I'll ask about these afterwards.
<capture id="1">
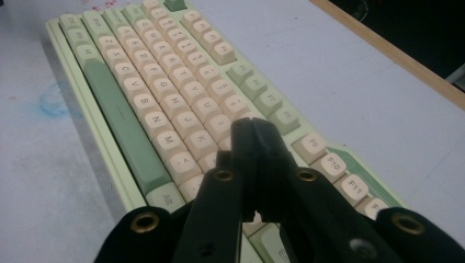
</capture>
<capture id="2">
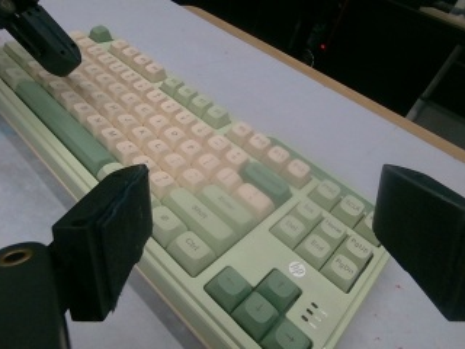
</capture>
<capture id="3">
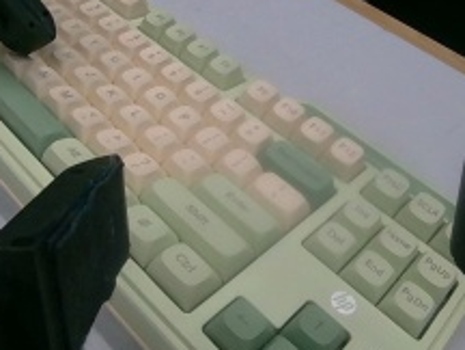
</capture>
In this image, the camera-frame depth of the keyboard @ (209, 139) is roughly 0.22 m.
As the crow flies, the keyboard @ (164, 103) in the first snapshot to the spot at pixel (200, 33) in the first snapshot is 0.09 m.
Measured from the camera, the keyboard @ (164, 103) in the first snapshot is 0.17 m away.
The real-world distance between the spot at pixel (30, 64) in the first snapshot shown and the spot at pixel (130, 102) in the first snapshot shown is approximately 0.12 m.
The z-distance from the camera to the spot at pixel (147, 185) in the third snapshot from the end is 0.14 m.
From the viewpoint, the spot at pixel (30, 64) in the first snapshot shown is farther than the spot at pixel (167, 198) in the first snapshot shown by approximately 0.07 m.
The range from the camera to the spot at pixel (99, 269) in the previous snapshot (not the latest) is 0.07 m.
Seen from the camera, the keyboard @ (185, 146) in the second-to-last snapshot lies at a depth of 0.23 m.
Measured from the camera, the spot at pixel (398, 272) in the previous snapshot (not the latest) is 0.23 m away.
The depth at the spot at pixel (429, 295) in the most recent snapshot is 0.18 m.
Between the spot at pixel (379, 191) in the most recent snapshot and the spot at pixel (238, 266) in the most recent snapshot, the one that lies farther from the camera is the spot at pixel (379, 191) in the most recent snapshot.
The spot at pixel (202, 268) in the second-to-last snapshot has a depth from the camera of 0.17 m.
